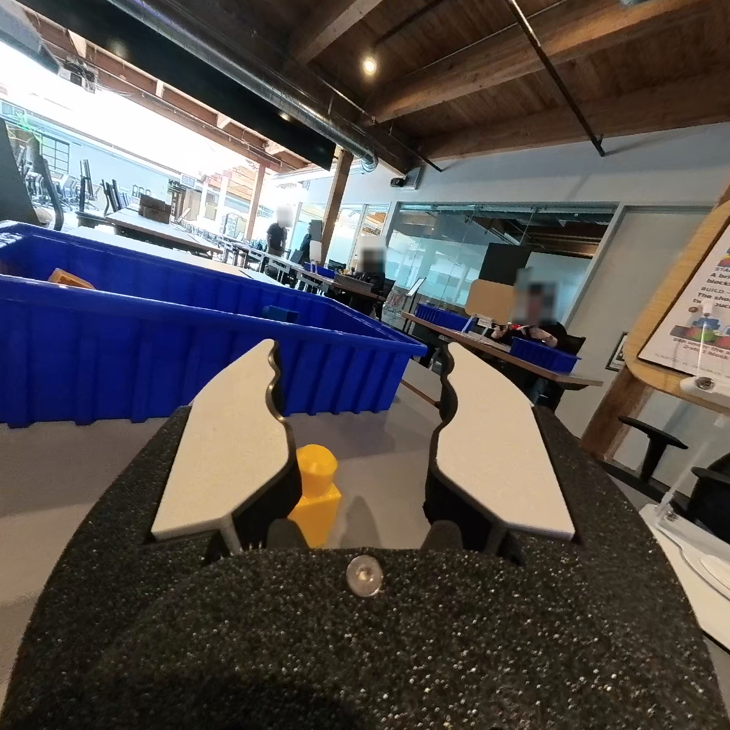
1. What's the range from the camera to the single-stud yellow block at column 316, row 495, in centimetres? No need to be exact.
Roughly 17 centimetres
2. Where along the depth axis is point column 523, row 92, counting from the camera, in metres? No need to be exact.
Roughly 3.52 metres
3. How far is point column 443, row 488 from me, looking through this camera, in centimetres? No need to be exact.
Roughly 7 centimetres
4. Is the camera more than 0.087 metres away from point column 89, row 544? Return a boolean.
False
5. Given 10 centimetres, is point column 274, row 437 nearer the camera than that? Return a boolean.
True
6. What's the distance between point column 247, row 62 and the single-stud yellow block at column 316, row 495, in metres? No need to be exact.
Roughly 5.24 metres
